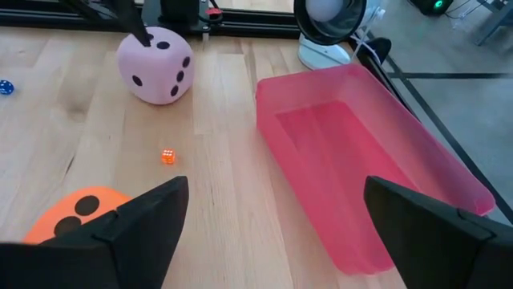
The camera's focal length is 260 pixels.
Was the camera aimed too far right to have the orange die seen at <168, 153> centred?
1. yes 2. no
1. yes
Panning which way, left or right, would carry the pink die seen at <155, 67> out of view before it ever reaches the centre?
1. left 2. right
2. right
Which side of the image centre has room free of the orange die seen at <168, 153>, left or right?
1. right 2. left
1. right
